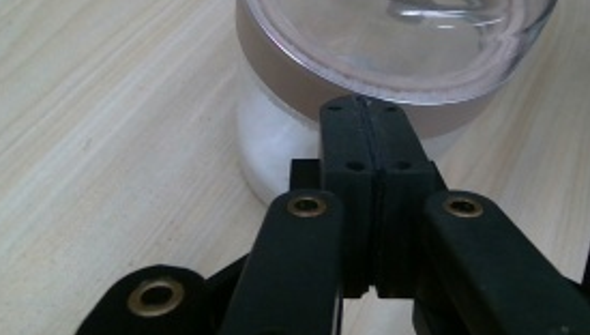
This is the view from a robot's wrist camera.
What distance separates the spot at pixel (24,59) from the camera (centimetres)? 20.7 cm
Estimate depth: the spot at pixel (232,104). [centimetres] 20.8 cm
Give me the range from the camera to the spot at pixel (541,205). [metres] 0.202 m
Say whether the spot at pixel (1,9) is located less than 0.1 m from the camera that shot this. no
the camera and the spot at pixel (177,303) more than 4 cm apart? yes
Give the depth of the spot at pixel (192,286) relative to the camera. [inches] 2.5 in
